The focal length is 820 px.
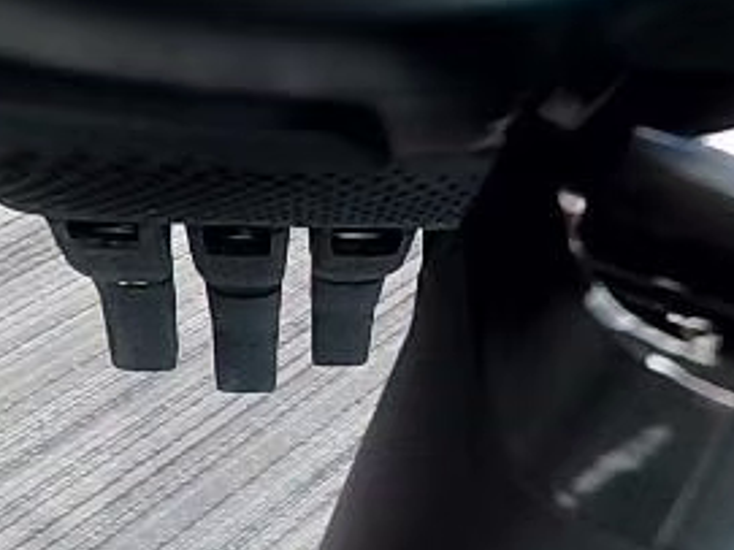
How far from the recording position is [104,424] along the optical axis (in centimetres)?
56.3

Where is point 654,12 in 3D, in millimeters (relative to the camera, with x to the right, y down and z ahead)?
(17, -16, 54)

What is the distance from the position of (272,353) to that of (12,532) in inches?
16.71

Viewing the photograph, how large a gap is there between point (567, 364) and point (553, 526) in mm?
11

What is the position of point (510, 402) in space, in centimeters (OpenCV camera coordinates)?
(1.0, 0.9, 5.7)

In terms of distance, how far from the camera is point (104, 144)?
6.5 cm

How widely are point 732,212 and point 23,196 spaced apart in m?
0.062

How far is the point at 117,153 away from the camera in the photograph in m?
0.067

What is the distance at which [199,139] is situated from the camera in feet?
0.207

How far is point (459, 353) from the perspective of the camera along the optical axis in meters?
0.061

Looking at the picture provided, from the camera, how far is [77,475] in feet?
1.791

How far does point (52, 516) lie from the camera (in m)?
0.532

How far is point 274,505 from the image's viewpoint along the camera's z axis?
58.5 centimetres

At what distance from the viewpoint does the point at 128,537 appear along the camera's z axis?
0.543 m

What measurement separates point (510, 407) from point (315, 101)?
0.025 meters

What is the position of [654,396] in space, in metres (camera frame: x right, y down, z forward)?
(0.018, 0.008, 0.052)
